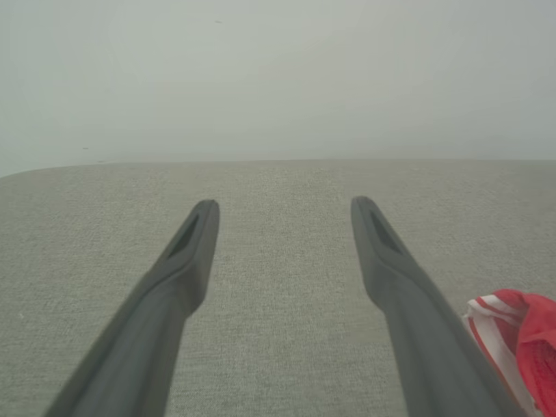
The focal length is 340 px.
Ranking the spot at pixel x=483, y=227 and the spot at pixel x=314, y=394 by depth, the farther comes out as the spot at pixel x=483, y=227.
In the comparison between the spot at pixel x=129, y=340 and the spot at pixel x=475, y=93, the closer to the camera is the spot at pixel x=129, y=340.
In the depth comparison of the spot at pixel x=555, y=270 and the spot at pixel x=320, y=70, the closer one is the spot at pixel x=555, y=270.
